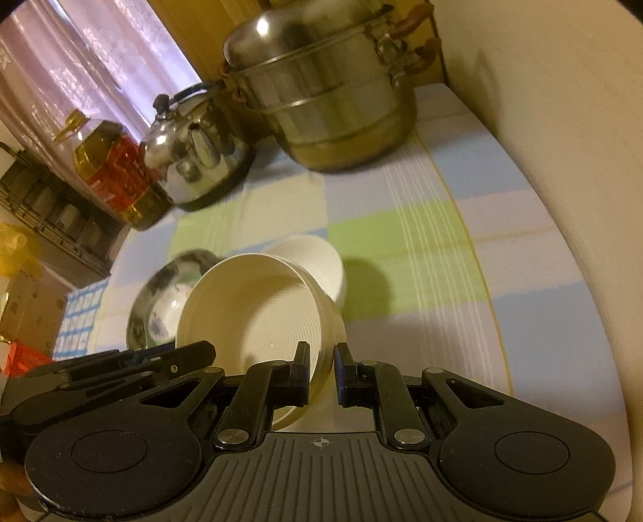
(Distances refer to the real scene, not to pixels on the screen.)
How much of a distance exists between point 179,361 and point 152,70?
1.704m

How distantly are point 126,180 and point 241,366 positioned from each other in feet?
1.947

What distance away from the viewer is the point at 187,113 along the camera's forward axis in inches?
18.39

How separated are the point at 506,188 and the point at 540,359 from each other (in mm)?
230

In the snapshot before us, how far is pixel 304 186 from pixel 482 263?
0.318 m

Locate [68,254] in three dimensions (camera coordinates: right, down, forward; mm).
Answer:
(-1841, -165, 1648)

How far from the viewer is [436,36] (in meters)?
0.442

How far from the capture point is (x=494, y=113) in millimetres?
372

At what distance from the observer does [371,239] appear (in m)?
0.378

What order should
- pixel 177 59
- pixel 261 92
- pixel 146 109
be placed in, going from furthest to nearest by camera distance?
pixel 146 109
pixel 177 59
pixel 261 92

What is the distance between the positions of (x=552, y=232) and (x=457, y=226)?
0.124 meters

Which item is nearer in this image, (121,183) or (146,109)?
(121,183)

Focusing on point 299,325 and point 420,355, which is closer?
point 299,325

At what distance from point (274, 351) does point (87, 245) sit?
8.068 feet

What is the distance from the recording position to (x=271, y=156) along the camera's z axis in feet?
1.950

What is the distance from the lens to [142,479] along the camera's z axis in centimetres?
3.8

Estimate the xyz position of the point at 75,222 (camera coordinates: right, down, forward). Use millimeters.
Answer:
(-1938, -435, 1788)

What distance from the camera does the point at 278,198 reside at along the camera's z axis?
0.503 meters

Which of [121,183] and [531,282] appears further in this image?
[121,183]

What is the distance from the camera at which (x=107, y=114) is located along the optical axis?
1.268 meters

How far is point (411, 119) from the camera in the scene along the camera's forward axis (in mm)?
422

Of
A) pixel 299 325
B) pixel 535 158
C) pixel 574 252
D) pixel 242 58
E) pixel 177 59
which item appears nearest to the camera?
pixel 299 325

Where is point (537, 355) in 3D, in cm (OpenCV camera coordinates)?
(21.0, 7.6, 22.3)
